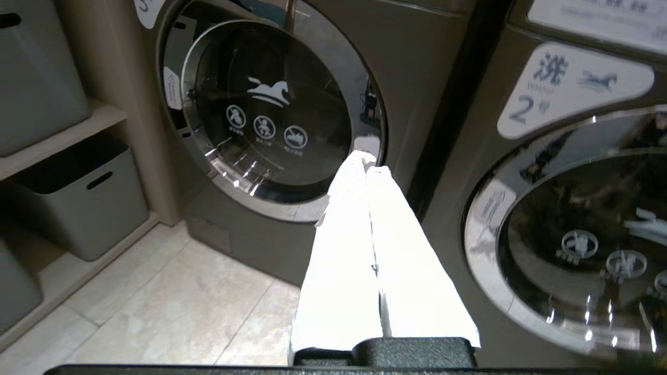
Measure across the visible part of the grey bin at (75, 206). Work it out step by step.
Real size ≈ 35.1 cm
Endpoints: (34, 227), (137, 176)
Apparent size = √((137 - 34)² + (227 - 176)²) = 115 px
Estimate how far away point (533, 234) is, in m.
0.652
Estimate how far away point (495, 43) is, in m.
0.487
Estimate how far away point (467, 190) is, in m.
0.639
